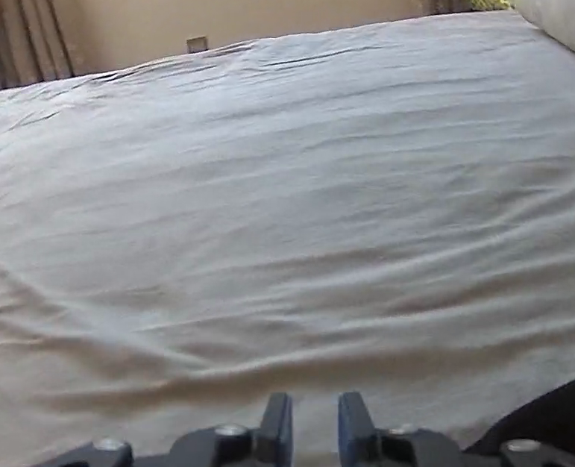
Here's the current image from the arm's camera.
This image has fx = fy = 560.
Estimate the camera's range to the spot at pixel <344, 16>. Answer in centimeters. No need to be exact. Looks like 216 centimeters.
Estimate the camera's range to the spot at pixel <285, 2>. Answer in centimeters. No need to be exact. Looks like 215 centimeters.
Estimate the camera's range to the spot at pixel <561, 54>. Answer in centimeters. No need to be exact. Looks like 80 centimeters.
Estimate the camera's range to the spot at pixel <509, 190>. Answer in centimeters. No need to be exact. Looks like 44 centimeters.
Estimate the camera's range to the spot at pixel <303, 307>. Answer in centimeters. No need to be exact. Looks like 35 centimeters.
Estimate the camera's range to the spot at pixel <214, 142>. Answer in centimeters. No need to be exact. Looks like 67 centimeters.
